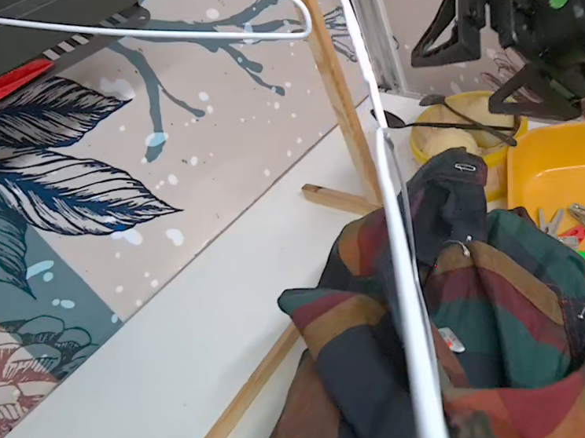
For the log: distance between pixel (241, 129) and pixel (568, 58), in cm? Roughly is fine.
61 centimeters
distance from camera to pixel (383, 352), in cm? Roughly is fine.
35 centimeters
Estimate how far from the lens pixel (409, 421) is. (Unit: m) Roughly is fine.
0.31 meters
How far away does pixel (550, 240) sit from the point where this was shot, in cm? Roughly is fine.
36 centimeters
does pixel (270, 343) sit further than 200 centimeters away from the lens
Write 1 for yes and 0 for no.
0
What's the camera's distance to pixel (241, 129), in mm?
876 millimeters
